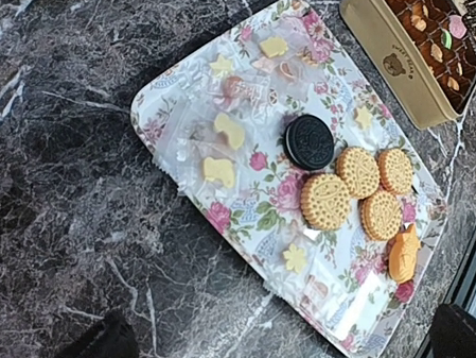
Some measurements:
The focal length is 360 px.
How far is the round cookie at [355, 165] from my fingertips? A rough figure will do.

24 cm.

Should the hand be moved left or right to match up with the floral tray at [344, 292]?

Right.

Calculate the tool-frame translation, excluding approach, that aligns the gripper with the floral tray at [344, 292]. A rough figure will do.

5 cm to the right, 15 cm down.

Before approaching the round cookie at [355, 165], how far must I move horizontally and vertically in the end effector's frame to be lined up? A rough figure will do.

7 cm to the right, 6 cm down.

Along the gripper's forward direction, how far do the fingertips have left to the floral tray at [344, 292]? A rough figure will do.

15 cm.

